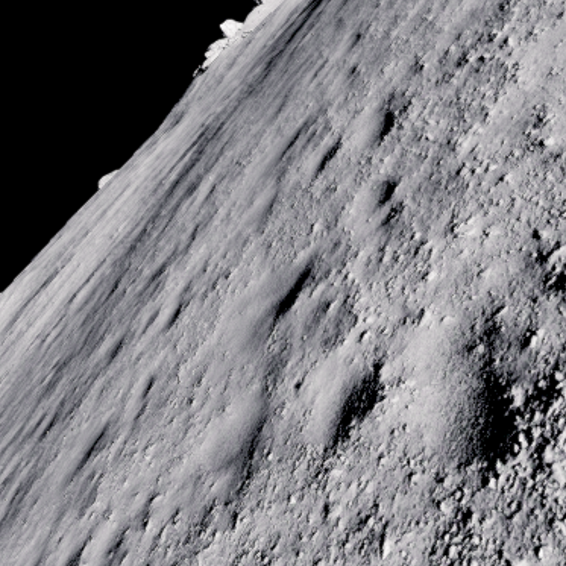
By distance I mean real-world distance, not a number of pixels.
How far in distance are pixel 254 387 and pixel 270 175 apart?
4.58 metres

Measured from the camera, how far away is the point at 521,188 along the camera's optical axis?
344 cm

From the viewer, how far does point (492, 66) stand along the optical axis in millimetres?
4753

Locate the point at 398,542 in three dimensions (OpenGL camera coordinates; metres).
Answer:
(0.62, -1.40, -2.48)

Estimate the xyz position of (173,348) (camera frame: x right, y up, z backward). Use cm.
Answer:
(-154, -95, -683)

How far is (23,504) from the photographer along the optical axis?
776cm

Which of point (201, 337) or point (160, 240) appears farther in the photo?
point (160, 240)

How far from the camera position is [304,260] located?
5.35m

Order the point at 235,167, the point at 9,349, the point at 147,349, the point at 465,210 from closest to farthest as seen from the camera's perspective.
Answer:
the point at 465,210
the point at 147,349
the point at 235,167
the point at 9,349

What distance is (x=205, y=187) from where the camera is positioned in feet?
38.4

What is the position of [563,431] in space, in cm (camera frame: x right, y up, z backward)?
(133, -71, -221)

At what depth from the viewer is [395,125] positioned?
5635 millimetres

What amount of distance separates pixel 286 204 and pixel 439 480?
487 centimetres

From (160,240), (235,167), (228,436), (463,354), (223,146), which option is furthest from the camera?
(223,146)

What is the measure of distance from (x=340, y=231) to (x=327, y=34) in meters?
8.41

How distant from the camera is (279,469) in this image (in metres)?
3.54

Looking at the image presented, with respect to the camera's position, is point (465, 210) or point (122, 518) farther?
point (122, 518)

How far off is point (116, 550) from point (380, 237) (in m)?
4.00

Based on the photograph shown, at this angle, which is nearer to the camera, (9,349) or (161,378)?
(161,378)

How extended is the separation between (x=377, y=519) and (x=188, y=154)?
17.0m

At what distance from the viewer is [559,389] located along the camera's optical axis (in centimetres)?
236

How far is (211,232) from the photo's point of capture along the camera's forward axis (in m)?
8.88

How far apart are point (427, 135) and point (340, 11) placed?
883cm
